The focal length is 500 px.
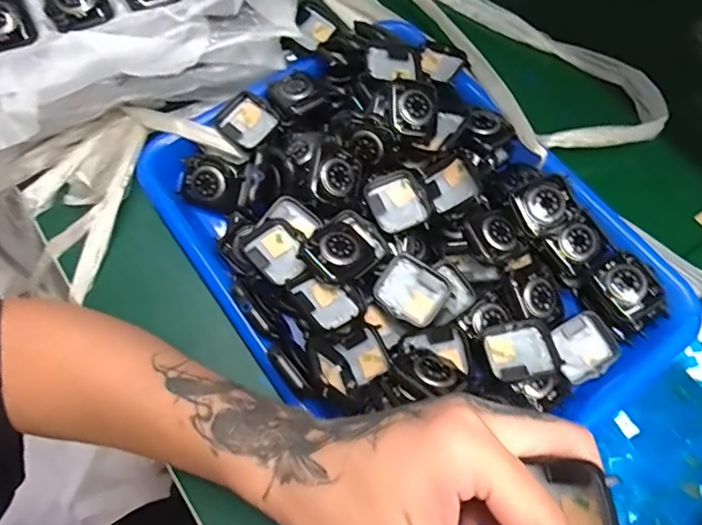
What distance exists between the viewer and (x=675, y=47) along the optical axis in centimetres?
88.3

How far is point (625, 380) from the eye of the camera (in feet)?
0.978

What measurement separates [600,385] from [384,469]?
0.190 meters

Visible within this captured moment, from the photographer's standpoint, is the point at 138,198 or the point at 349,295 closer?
the point at 349,295

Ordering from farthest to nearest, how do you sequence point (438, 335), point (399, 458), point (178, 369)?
1. point (438, 335)
2. point (178, 369)
3. point (399, 458)

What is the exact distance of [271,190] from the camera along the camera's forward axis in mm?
333

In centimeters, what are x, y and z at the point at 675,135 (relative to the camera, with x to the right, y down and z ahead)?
(64.2, -25.1, 96.7)

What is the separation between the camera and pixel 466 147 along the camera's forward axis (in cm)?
35.4

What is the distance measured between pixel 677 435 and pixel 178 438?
29.5cm

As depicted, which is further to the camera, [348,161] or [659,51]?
[659,51]

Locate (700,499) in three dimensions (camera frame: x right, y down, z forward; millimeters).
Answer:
(210, 143, 293)

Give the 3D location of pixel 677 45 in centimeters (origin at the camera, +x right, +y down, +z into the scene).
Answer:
(58.8, -39.1, 88.1)

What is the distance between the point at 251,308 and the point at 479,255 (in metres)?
0.146

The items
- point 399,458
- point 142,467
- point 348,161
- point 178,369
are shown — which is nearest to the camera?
point 399,458

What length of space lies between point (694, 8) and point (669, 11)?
0.123 ft

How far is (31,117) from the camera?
0.324 m

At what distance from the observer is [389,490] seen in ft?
0.584

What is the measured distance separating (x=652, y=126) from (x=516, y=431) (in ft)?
0.999

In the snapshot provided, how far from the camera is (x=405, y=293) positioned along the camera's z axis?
323 millimetres

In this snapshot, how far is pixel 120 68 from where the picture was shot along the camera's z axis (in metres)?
0.341

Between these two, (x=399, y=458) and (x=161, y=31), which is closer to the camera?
(x=399, y=458)

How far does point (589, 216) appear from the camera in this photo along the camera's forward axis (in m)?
0.331

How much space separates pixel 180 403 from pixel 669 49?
3.395 feet
